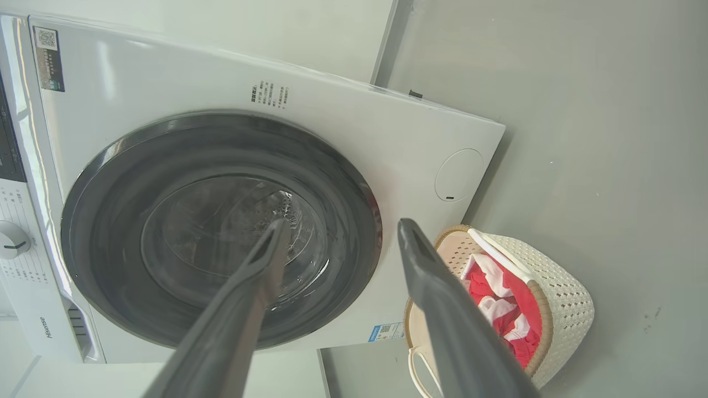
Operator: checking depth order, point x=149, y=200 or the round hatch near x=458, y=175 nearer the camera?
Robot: point x=149, y=200
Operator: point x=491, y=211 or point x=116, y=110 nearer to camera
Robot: point x=116, y=110
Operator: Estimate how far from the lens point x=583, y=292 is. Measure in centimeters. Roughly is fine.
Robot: ~36 centimeters
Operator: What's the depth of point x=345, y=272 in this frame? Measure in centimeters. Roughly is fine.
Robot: ~52 centimeters
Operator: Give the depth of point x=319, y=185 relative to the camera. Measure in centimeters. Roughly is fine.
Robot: ~43 centimeters
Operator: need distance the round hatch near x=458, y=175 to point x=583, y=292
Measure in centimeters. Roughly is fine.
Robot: ~27 centimeters
